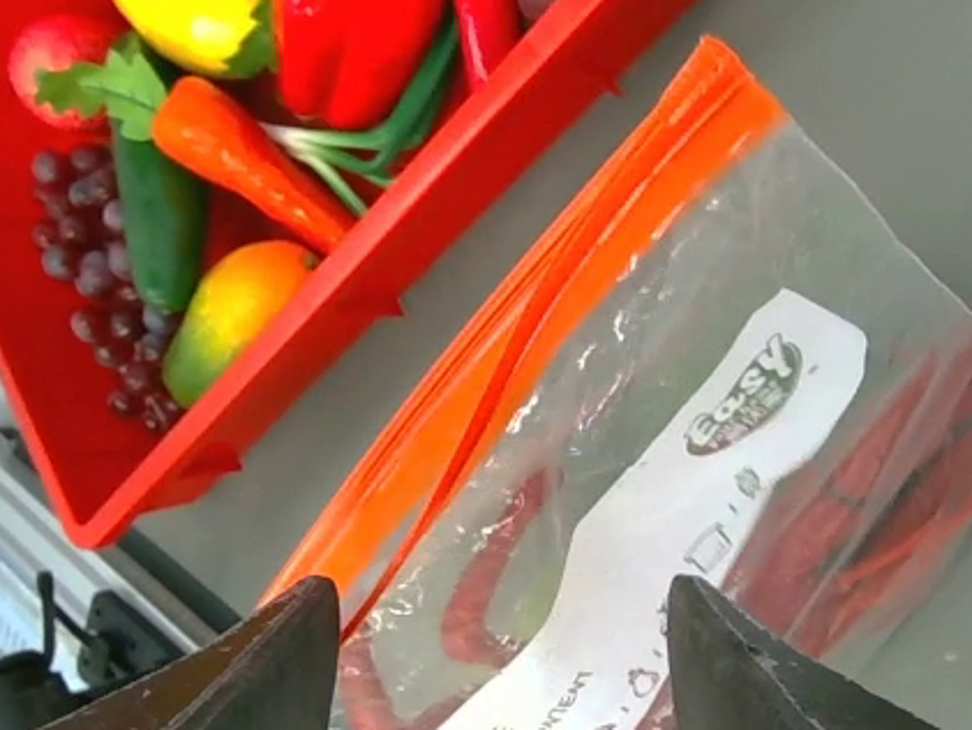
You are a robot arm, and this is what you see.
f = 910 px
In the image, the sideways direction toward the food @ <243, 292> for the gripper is left.
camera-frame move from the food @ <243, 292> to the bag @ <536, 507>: 135 mm to the right, 90 mm down and 263 mm back
